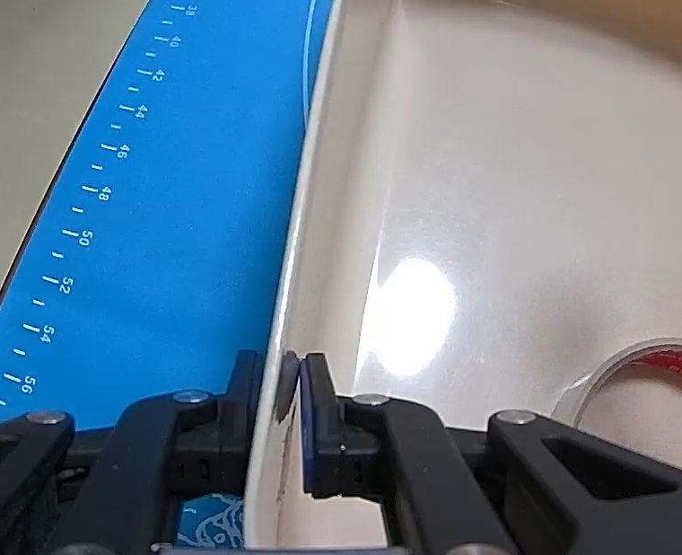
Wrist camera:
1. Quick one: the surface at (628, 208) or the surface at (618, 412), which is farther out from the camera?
The surface at (628, 208)
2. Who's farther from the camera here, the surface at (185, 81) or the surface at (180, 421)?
The surface at (185, 81)
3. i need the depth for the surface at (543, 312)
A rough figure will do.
24 cm
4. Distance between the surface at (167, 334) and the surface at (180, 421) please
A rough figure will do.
13 cm
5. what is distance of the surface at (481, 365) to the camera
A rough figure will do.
23 cm
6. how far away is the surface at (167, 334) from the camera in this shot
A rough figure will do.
23 cm
